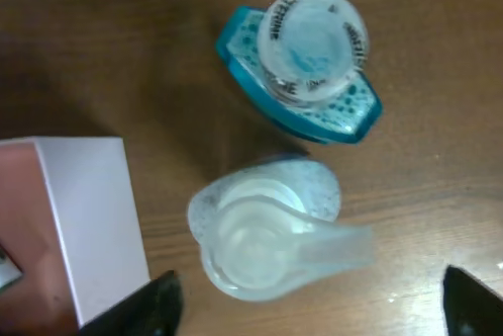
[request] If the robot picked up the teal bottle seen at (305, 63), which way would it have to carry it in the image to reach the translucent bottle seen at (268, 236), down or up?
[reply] Down
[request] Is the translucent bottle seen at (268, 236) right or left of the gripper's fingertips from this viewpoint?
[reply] Left
